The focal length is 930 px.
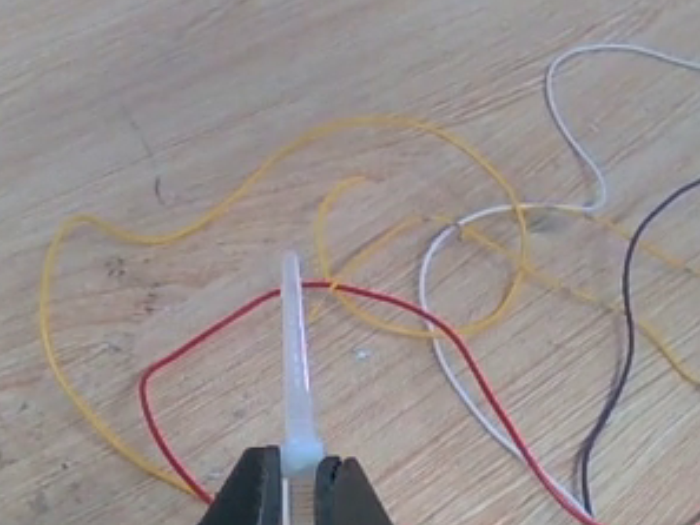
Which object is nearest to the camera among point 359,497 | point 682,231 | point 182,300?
point 359,497

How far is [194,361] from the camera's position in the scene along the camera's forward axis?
0.302 metres

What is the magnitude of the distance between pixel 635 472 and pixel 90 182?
222 millimetres

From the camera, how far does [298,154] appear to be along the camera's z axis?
1.251 feet

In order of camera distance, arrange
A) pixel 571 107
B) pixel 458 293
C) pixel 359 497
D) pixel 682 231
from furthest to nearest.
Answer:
pixel 571 107, pixel 682 231, pixel 458 293, pixel 359 497

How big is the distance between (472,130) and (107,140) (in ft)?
0.504

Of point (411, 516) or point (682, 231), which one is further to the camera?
point (682, 231)

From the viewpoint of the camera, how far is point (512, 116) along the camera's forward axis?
0.420 metres

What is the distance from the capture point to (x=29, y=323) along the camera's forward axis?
0.302 metres

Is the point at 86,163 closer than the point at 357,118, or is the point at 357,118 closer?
the point at 86,163

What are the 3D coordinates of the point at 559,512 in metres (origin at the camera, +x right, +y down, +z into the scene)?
(0.065, 0.077, 0.282)

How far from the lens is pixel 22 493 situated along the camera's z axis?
259mm

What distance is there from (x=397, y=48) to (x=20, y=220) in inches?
7.76

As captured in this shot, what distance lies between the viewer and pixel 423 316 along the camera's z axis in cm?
33.0

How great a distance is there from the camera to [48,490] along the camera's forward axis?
0.261 m

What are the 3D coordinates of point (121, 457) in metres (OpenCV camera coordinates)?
(-0.070, 0.059, 0.272)

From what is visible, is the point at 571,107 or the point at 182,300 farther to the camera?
the point at 571,107

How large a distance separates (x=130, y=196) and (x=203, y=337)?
0.241 ft

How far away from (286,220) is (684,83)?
21.9cm

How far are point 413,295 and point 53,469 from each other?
0.141 m

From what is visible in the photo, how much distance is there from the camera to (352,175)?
37.8 cm

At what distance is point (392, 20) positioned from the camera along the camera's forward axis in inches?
18.04

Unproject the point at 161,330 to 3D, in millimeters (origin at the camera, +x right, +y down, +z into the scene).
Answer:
(-64, 23, 309)
